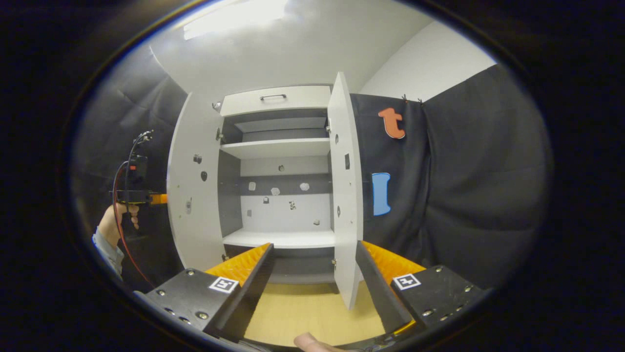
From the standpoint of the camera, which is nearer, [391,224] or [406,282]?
[406,282]

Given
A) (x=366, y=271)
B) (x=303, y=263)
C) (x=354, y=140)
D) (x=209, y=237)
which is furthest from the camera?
(x=303, y=263)

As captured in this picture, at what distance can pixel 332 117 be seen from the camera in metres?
0.482

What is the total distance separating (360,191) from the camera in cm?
30.3

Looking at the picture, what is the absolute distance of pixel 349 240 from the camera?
340 mm

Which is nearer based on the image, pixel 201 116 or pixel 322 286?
pixel 201 116

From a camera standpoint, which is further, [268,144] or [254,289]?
[268,144]

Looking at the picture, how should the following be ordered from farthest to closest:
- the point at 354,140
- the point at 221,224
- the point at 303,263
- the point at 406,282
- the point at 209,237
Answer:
the point at 303,263 > the point at 221,224 > the point at 209,237 > the point at 354,140 > the point at 406,282

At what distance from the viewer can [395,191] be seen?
91.2cm

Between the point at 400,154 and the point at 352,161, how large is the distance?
2.616ft

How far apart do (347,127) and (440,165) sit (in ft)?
3.007

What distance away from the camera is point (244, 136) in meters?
0.812

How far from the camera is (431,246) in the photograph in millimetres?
809

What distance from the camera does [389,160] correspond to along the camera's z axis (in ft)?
2.992

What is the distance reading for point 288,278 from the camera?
58.0 centimetres

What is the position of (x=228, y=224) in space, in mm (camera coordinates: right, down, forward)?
(-396, 233, 623)

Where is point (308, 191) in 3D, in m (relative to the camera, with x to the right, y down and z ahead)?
(-0.025, 0.074, 0.842)

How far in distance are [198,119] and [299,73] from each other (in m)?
2.003

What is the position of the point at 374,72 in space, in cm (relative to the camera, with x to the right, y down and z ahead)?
(93.5, -187.1, 173.3)

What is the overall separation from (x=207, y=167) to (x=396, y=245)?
47.10 inches

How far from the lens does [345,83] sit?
0.334m

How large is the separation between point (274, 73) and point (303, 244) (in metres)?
2.288

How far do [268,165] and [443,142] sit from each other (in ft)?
3.813
